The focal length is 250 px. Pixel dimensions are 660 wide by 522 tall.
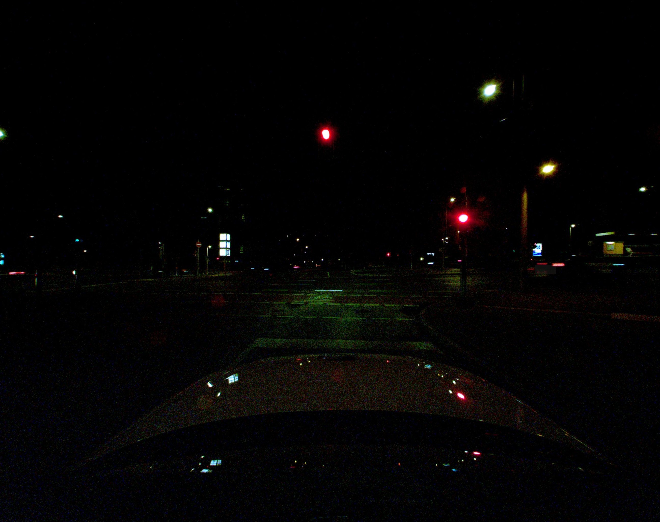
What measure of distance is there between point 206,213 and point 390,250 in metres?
44.6

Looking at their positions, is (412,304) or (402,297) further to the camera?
(402,297)

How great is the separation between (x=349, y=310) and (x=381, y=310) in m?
1.04

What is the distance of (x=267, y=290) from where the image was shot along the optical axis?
1359 cm

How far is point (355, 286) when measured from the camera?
15481 mm

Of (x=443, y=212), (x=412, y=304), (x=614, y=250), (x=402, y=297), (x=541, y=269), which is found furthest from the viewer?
(x=443, y=212)

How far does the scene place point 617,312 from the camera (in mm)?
6360

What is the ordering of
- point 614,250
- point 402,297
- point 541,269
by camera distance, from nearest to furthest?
1. point 402,297
2. point 541,269
3. point 614,250

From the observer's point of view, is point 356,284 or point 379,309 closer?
point 379,309

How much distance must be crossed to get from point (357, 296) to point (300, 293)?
2.98 m

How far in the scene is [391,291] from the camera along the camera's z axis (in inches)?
501

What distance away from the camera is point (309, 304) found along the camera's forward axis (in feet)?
29.6

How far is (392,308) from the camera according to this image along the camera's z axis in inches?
323

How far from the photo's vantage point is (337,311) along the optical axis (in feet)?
25.7

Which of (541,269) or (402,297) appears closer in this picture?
(402,297)

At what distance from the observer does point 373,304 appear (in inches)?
351

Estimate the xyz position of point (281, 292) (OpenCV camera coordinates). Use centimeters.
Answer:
(-275, 167, 1276)

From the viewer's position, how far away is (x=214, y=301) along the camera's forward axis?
9701mm

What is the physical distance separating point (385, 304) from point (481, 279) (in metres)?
12.6

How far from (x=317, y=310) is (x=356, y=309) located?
131 cm

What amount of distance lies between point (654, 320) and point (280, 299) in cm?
1045

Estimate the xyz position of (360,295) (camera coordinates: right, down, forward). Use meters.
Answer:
(1.24, 1.64, 11.62)

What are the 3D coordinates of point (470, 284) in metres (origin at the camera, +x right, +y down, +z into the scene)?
(8.75, 1.55, 15.86)
